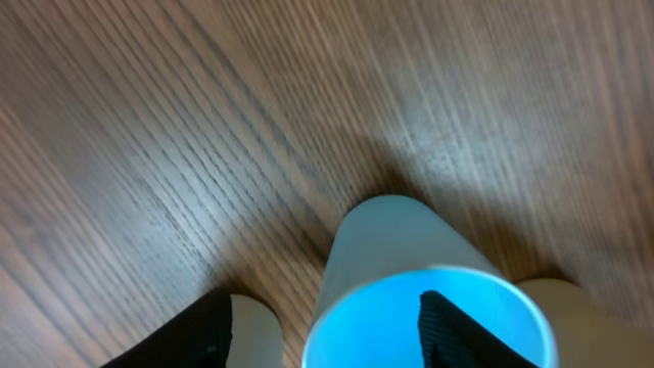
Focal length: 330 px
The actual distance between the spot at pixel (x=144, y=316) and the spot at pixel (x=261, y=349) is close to 9 centimetres.
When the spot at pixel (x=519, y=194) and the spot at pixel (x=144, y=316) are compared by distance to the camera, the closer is the spot at pixel (x=519, y=194).
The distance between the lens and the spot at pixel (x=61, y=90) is 16 centimetres.
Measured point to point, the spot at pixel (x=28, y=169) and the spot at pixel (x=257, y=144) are 12 centimetres apart.
